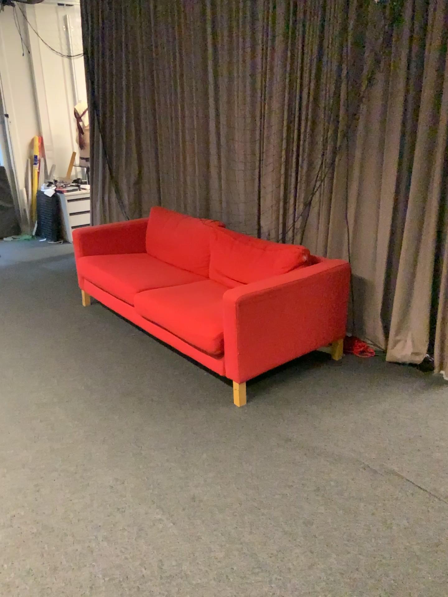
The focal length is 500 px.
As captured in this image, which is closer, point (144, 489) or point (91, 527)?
point (91, 527)

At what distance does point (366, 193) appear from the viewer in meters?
3.01

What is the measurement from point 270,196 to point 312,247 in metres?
0.50

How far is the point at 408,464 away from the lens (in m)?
2.18

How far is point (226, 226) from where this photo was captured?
13.5 feet

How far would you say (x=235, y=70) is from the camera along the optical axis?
3.62 m

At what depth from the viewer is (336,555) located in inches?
69.2

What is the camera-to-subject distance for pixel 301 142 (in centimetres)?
322

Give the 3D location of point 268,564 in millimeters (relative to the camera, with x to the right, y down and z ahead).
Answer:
(157, 946, 1725)

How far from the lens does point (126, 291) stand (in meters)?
3.32

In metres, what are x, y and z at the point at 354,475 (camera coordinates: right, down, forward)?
(0.56, 0.79, 2.13)

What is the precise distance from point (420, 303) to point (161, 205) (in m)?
2.68

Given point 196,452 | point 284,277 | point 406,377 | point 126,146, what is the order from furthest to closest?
point 126,146 > point 406,377 > point 284,277 > point 196,452

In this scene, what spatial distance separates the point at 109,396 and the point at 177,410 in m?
0.42

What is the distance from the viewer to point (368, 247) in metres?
3.09

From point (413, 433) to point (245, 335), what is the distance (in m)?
0.94

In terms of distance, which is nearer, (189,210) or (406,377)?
(406,377)

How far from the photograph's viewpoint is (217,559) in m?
1.74

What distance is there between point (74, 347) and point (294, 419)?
5.34 ft

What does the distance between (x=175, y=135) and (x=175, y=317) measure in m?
2.15

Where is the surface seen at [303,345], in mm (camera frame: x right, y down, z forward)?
(460, 305, 2844)

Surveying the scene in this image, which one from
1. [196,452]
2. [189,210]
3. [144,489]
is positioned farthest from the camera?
[189,210]

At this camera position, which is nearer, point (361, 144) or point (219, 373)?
point (219, 373)
